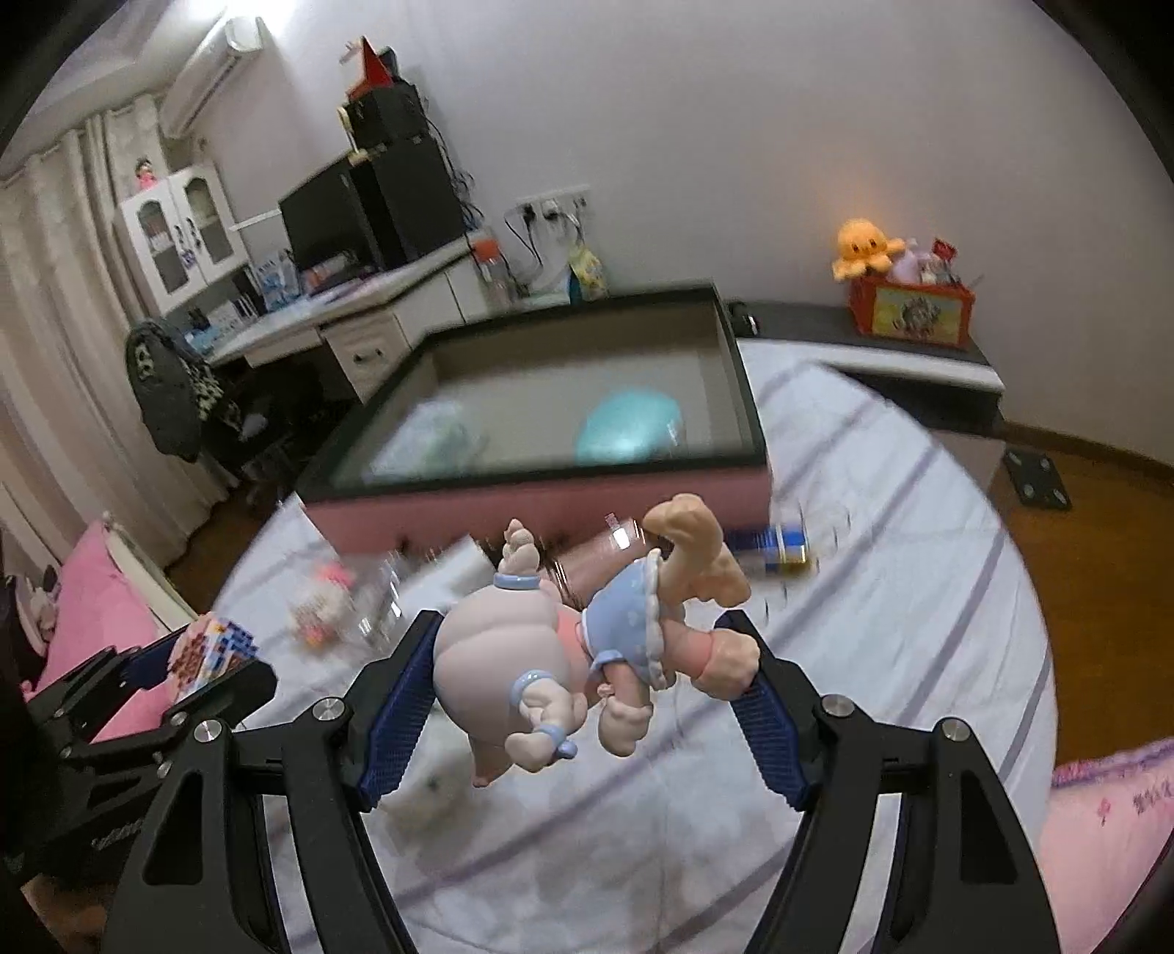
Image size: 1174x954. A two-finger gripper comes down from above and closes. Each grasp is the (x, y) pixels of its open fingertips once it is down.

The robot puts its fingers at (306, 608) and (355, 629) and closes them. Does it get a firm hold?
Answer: Yes

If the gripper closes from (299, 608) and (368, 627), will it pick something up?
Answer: Yes

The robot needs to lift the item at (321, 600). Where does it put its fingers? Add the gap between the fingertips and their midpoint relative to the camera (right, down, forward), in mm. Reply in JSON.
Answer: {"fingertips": [[292, 640], [368, 576]], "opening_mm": 67, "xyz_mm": [-152, 64, 242]}

